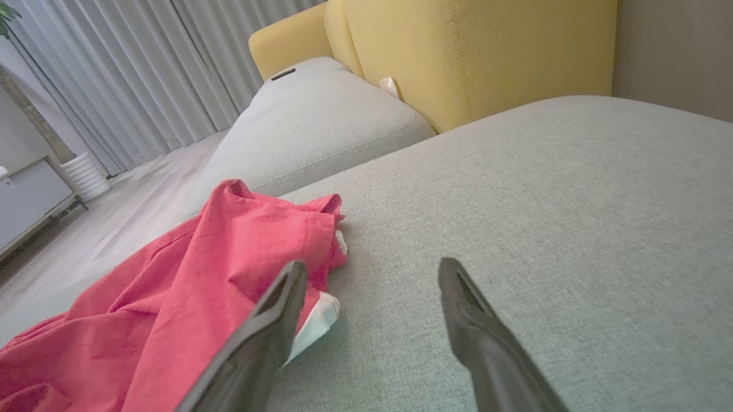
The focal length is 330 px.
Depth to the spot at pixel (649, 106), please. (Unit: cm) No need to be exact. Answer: Its depth is about 36 centimetres.
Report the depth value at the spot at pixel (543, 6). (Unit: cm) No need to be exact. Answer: That's 52 centimetres.
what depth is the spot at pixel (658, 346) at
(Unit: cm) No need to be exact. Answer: That's 15 centimetres.
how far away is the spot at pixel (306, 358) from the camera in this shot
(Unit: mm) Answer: Maybe 193 millimetres.
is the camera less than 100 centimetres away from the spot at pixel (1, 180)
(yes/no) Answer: No
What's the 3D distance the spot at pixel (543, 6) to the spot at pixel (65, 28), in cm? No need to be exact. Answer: Around 408 centimetres.
